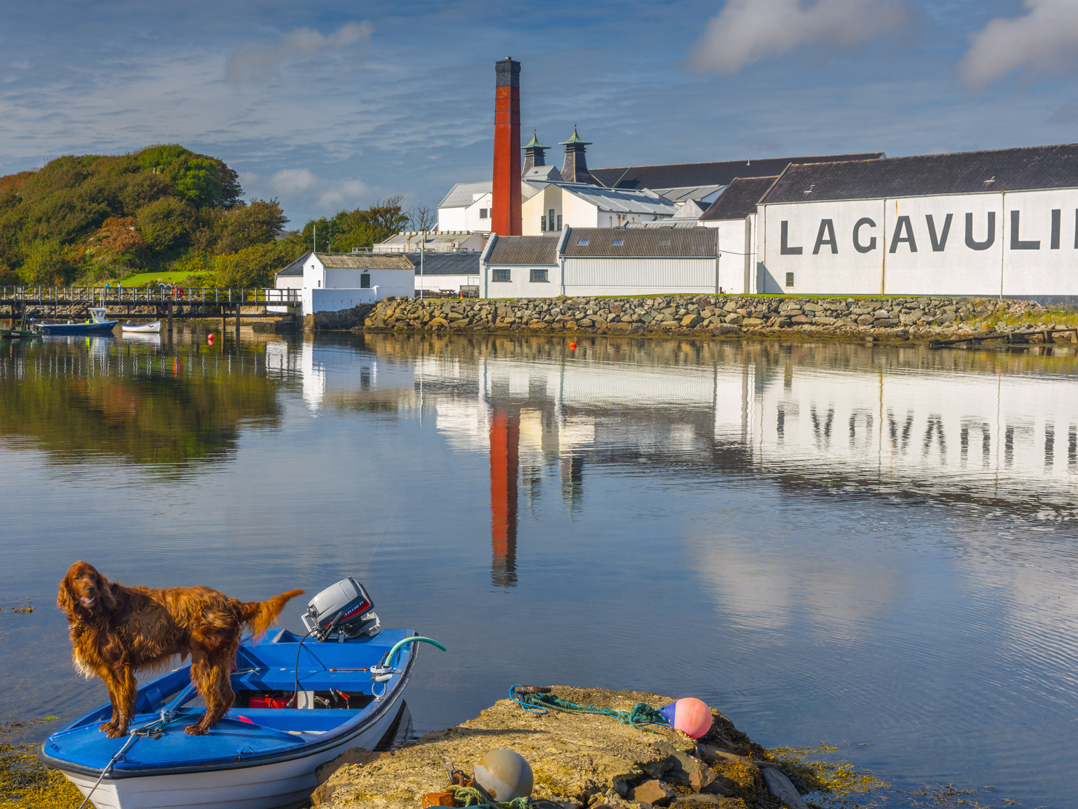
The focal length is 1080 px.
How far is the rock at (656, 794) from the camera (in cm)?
690.6
